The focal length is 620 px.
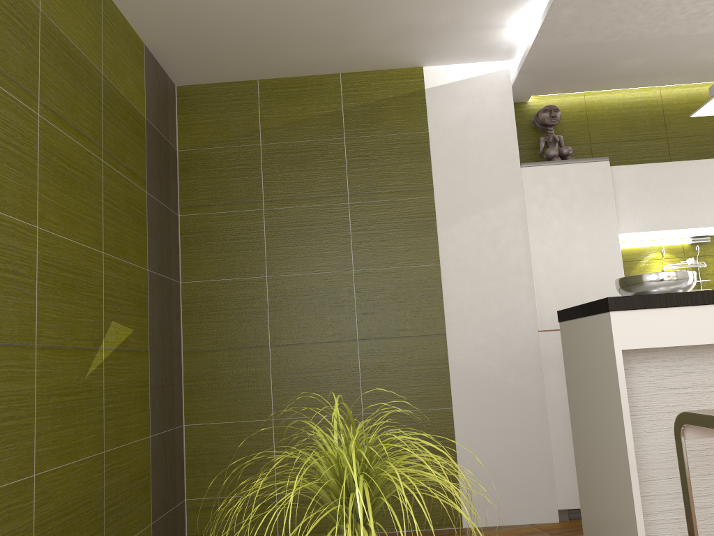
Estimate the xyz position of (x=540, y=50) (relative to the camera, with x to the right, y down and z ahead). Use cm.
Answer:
(106, -126, 358)

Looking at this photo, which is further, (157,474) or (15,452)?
(157,474)

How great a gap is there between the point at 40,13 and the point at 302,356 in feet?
7.09

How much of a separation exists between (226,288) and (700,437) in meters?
2.59

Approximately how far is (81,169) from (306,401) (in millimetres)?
1789

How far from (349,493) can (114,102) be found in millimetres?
2364

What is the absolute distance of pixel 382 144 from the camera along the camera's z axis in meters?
3.81

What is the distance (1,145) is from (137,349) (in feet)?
4.17

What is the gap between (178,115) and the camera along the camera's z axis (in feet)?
12.7

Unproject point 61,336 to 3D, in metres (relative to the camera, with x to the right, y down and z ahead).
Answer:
(-1.09, 0.25, 2.28)

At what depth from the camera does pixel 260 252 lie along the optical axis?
3.73 meters

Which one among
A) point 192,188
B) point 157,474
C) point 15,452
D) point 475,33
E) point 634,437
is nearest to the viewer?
point 15,452

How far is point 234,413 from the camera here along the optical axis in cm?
360

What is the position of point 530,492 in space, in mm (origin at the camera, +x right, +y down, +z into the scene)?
(975, 1261, 3478)

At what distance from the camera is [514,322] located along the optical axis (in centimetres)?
362

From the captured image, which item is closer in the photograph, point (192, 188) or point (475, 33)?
point (475, 33)

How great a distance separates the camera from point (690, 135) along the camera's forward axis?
4229 millimetres

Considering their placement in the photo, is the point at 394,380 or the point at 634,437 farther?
the point at 394,380

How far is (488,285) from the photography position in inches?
144

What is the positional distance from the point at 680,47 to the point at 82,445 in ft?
12.4

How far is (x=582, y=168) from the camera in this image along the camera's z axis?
3744 mm

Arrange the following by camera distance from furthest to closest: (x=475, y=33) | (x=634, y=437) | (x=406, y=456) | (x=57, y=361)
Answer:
1. (x=475, y=33)
2. (x=634, y=437)
3. (x=57, y=361)
4. (x=406, y=456)

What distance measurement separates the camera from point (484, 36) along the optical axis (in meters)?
3.55
